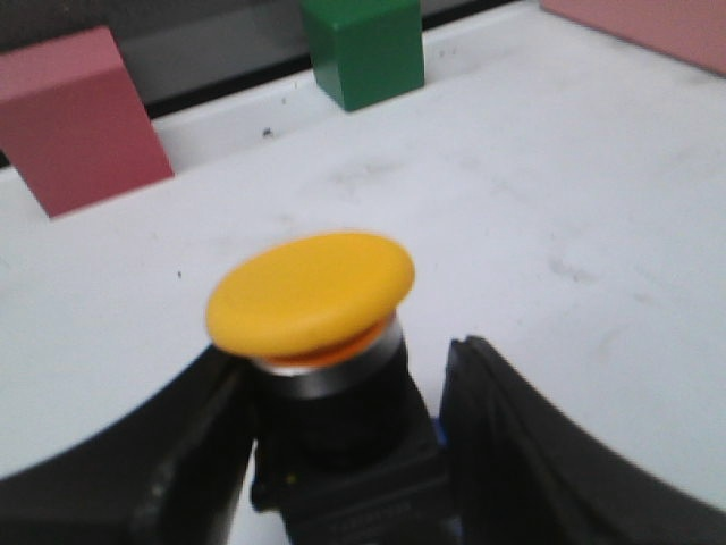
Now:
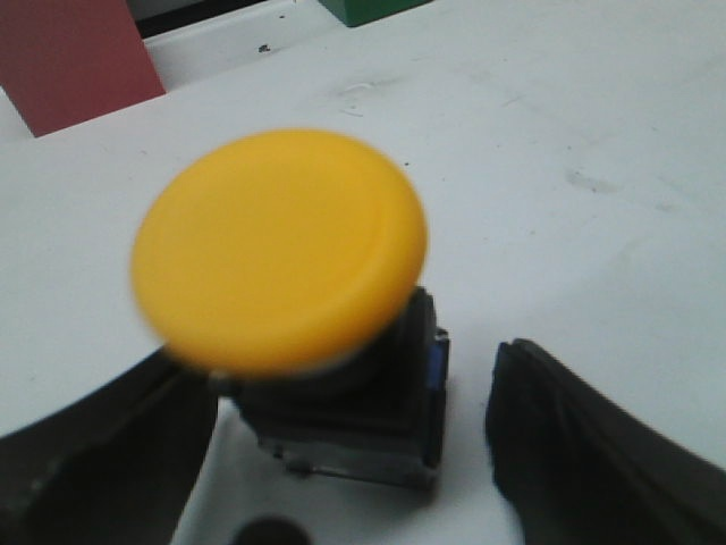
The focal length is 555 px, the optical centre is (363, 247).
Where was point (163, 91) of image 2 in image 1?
[172, 174]
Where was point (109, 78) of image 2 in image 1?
[123, 165]
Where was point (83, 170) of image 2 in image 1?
[97, 255]
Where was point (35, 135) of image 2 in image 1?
[51, 220]
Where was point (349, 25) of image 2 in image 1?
[347, 111]
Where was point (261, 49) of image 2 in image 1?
[265, 133]
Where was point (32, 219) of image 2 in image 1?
[48, 305]
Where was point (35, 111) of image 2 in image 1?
[52, 197]
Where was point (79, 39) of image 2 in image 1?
[97, 131]
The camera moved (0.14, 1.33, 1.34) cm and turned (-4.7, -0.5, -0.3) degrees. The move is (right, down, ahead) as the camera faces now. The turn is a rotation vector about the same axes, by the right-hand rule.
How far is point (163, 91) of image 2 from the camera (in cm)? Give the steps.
In image 1: (172, 174)
Lens distortion: small
With the camera's turn undone = (172, 174) rotated by (4.7, 0.5, 0.3) degrees = (175, 126)
Parallax in y = 126 - 91 = 35 px
Pixels from centre = 126 - 247 = -121 px
Depth = (focal length · move down - pixels from centre · move ahead) / parallax = (555 · 1.33 - (-121) · 1.34) / 35 = (738.15 - (-162.14)) / 35 = 900.29 / 35 = 25.7 cm
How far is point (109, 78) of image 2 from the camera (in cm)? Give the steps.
In image 1: (123, 165)
Lens distortion: small
With the camera's turn undone = (123, 165) rotated by (4.7, 0.5, 0.3) degrees = (126, 117)
Parallax in y = 117 - 78 = 39 px
Pixels from centre = 117 - 247 = -130 px
Depth = (focal length · move down - pixels from centre · move ahead) / parallax = (555 · 1.33 - (-130) · 1.34) / 39 = (738.15 - (-174.2)) / 39 = 912.35 / 39 = 23.4 cm
